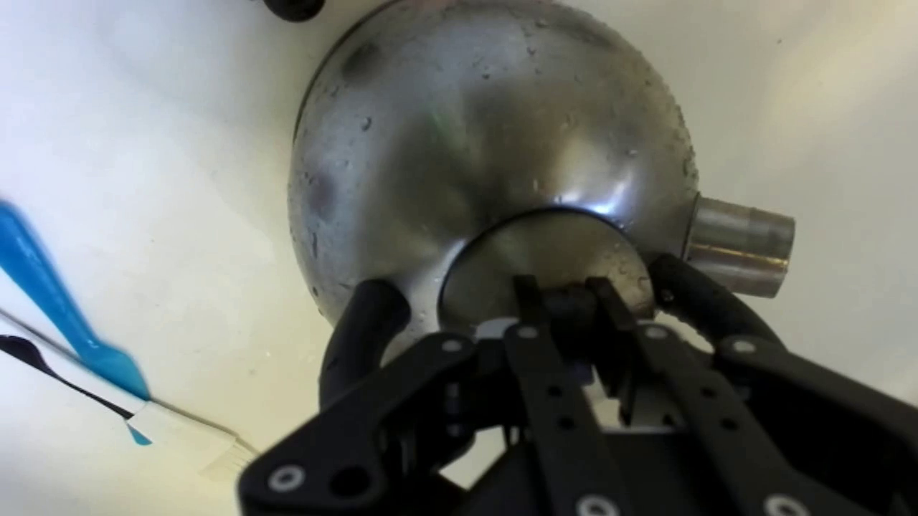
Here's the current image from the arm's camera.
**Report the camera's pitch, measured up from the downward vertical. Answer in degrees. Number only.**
29

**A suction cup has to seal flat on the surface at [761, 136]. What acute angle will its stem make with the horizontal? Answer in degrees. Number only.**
90

